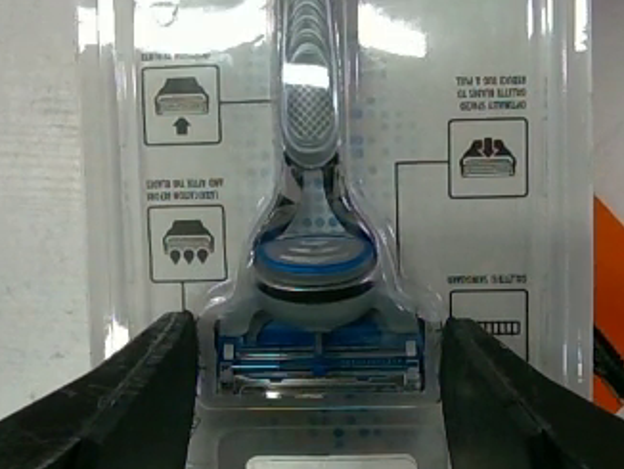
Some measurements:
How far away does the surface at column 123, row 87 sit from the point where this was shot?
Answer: Looks like 6.0 in.
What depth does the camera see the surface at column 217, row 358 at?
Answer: Somewhere near 5.9 in.
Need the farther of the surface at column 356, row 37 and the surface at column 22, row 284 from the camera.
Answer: the surface at column 22, row 284
